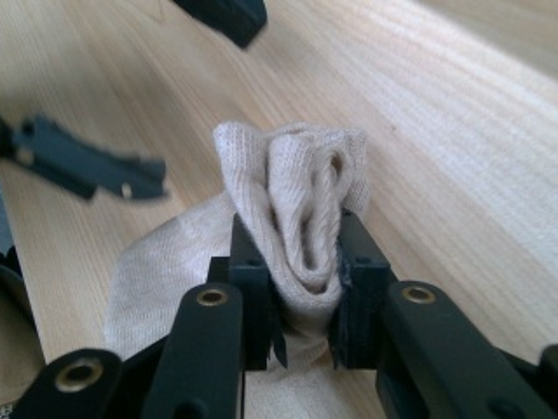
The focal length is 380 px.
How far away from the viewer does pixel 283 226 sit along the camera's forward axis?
81 mm

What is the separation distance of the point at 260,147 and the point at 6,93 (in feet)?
0.747

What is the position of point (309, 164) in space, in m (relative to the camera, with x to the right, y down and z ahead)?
(0.006, -0.010, 0.082)

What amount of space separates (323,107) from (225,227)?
7.1 centimetres

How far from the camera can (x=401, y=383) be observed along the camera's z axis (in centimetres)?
6.8

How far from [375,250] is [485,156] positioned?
0.065 m

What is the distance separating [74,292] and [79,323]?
1.4 cm

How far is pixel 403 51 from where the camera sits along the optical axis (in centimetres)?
14.1

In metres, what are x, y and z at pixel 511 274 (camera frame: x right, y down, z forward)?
(0.063, 0.018, 0.105)

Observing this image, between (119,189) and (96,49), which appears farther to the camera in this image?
(96,49)

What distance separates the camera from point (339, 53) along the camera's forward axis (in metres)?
0.150

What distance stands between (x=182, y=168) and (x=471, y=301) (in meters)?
0.114

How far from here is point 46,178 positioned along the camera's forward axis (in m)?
0.098

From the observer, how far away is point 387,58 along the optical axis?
14.2 centimetres

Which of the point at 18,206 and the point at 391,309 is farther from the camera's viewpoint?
the point at 18,206

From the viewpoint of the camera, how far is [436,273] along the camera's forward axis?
11.1 cm

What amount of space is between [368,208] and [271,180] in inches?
2.02

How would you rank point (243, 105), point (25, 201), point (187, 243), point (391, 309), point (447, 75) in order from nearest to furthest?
point (391, 309)
point (187, 243)
point (447, 75)
point (243, 105)
point (25, 201)

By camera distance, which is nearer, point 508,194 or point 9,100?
point 508,194

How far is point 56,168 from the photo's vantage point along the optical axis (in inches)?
3.77

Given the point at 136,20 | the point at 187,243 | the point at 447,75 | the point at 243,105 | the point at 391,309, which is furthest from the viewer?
the point at 136,20

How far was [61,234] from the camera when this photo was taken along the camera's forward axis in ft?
0.548

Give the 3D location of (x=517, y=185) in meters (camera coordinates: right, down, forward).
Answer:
(0.068, -0.007, 0.112)
